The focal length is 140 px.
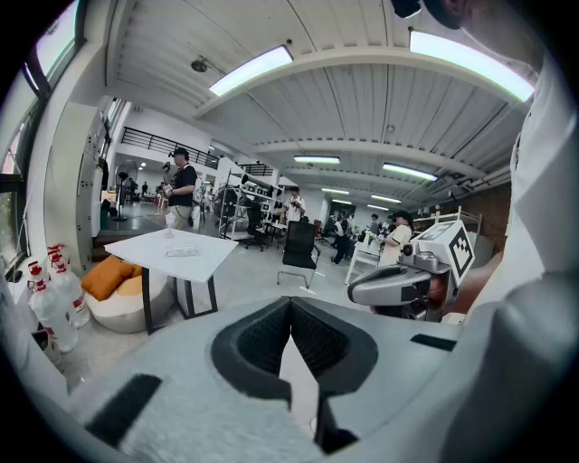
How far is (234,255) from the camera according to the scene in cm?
280.2

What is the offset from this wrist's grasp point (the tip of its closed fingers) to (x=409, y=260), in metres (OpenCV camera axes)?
(0.185, -0.003, 0.065)

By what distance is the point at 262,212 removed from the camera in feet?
14.172

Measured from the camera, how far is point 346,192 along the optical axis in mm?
5050

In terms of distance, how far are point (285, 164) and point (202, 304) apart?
4880mm

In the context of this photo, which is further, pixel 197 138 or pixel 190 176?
pixel 197 138

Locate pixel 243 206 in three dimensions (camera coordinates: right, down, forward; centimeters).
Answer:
(-123.0, -63.3, 359.1)

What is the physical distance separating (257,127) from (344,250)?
3778 millimetres

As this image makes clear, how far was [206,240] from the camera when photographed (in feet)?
3.456

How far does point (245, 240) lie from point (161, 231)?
3149 mm

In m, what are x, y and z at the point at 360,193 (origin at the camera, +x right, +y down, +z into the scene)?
(2.800, -1.408, 4.913)

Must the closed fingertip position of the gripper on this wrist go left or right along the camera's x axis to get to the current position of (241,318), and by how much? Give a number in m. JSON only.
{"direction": "left", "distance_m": 0.035}

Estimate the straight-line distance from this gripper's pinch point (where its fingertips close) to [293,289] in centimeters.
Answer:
211.3

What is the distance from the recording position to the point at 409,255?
0.178 meters

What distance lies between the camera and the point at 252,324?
63 millimetres

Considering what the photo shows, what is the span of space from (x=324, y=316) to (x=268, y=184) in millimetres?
4423

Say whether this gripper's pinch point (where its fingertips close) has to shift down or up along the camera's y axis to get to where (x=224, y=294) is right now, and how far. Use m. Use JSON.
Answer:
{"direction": "down", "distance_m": 0.765}

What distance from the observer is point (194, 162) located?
19.630 feet

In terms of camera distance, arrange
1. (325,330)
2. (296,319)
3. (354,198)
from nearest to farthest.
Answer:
(325,330) → (296,319) → (354,198)

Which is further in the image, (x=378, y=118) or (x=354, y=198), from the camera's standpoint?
(x=354, y=198)

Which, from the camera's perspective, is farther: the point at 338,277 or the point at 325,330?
the point at 338,277

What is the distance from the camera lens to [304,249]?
7.464 feet

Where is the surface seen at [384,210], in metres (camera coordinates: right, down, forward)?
(3.837, -0.792, 4.852)

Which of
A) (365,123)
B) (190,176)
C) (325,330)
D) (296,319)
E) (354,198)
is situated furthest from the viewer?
(354,198)

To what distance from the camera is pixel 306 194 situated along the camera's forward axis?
546.9 cm

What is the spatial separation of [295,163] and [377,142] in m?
2.873

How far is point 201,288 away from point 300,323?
1.883 meters
